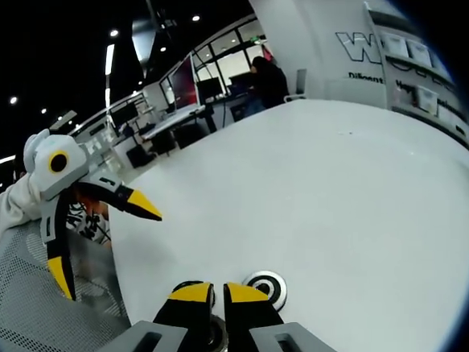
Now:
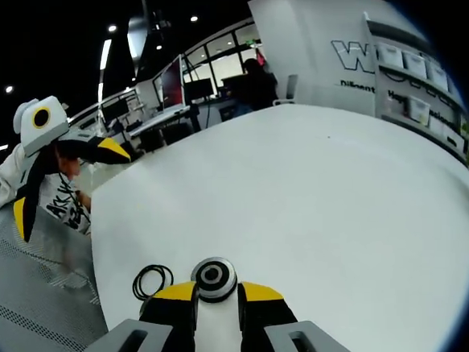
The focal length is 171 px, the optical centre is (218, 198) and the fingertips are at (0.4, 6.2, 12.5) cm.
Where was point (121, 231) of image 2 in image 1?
[143, 241]
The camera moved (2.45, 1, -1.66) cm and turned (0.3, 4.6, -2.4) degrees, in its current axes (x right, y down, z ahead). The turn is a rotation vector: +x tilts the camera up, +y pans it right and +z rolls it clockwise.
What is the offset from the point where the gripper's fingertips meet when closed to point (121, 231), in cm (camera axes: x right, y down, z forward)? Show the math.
In image 1: (143, 241)
Lens distortion: too large to triangulate
Estimated depth ≈ 25.4 cm
Right of the camera ≈ -16.7 cm
Down from the camera ≈ 5.6 cm
From the fingertips = (right, down, depth) - fingertips = (-16.7, 5.6, 25.4) - (0.4, 6.2, 12.5) = (-17.1, -0.6, 12.9) cm
Between the fingers? no
